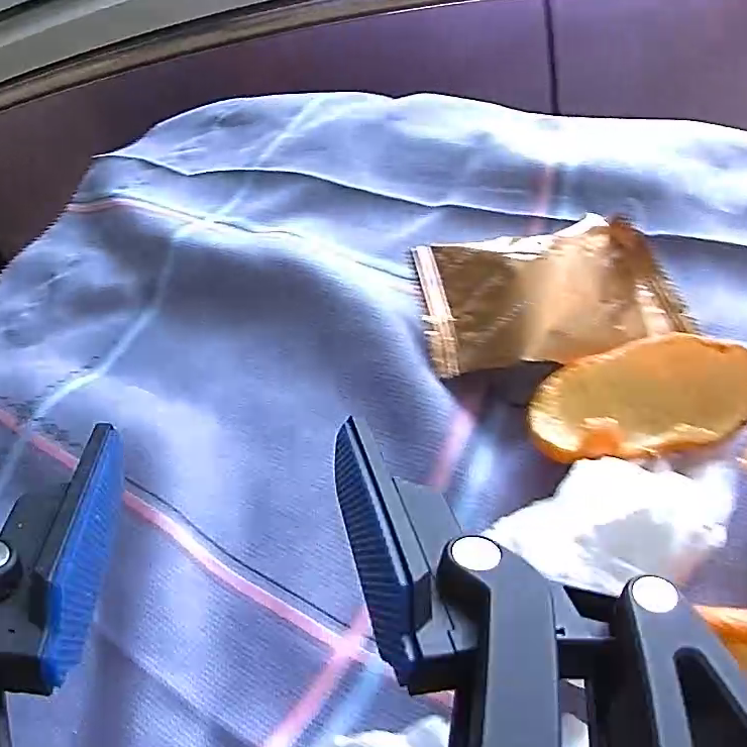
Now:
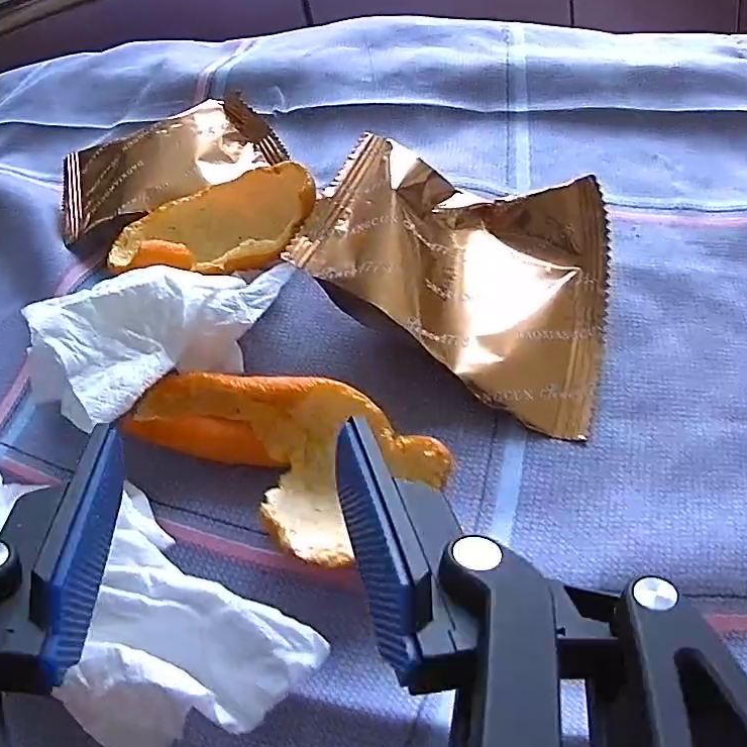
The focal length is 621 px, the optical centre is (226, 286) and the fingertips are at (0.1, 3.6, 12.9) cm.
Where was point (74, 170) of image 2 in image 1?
[430, 273]
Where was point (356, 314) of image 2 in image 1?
out of view
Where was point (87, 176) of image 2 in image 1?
[453, 287]
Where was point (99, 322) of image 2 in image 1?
[597, 552]
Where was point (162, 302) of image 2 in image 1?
[656, 527]
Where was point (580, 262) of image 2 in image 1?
out of view
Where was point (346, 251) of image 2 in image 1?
out of view
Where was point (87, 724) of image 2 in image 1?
out of view
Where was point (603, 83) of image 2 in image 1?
out of view
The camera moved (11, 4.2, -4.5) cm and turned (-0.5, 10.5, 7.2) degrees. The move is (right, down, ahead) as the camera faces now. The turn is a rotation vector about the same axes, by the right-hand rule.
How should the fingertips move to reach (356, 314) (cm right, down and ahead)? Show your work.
Match in image 1: out of view, so can't triangulate
Depth ≈ 18.7 cm
Right of the camera = (x - centre x) × depth / focal length = (356 - 226) × 18.7 / 621 = 3.9 cm
Down from the camera = (y - centre y) × depth / focal length = (314 - 286) × 18.7 / 621 = 0.8 cm
From the fingertips = (right, down, depth) - fingertips = (3.9, 0.8, 18.7) - (0.1, 3.6, 12.9) = (3.8, -2.8, 5.8) cm
Between the fingers? no
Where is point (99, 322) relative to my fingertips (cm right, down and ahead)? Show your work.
Match in image 1: (597, 552)
Lens distortion: too large to triangulate
Depth ≈ 17.8 cm
Right of the camera = (x - centre x) × depth / focal length = (99 - 226) × 17.8 / 621 = -3.6 cm
Down from the camera = (y - centre y) × depth / focal length = (322 - 286) × 17.8 / 621 = 1.0 cm
From the fingertips = (right, down, depth) - fingertips = (-3.6, 1.0, 17.8) - (0.1, 3.6, 12.9) = (-3.7, -2.6, 4.9) cm
Between the fingers? no
